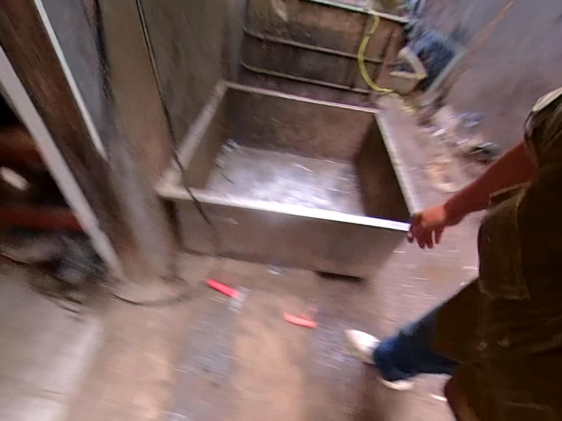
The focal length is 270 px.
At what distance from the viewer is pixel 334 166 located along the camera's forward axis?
1861 mm

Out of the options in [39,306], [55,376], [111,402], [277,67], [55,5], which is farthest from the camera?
[277,67]

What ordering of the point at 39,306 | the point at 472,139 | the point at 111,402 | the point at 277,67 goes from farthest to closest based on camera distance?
1. the point at 472,139
2. the point at 277,67
3. the point at 39,306
4. the point at 111,402

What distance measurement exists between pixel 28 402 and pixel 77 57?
1.143 metres

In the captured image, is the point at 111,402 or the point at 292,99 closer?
the point at 111,402

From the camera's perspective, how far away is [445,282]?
57.11 inches

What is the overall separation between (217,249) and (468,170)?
6.934 feet

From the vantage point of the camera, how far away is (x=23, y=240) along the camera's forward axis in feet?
4.046

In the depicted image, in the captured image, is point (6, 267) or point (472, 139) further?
point (472, 139)

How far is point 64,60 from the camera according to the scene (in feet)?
1.907

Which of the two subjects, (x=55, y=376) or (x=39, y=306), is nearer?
(x=55, y=376)

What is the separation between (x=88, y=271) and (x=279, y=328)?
34.72 inches

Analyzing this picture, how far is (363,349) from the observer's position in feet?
3.568

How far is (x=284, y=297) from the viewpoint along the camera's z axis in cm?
121.8

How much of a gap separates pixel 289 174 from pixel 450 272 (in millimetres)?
1079

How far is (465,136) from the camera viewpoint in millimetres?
2390

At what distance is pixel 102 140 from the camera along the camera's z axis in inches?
28.43

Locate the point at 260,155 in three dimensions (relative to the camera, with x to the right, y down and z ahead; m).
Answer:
(-0.144, -0.385, 1.888)

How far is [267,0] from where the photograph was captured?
1.622m

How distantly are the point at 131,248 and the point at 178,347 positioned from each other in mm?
416

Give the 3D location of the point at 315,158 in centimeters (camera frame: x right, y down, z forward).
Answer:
(24.0, -36.3, 190.5)

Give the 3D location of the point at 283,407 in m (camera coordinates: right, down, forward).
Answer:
(0.008, 0.688, 0.949)

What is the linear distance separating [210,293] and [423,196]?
1665 mm
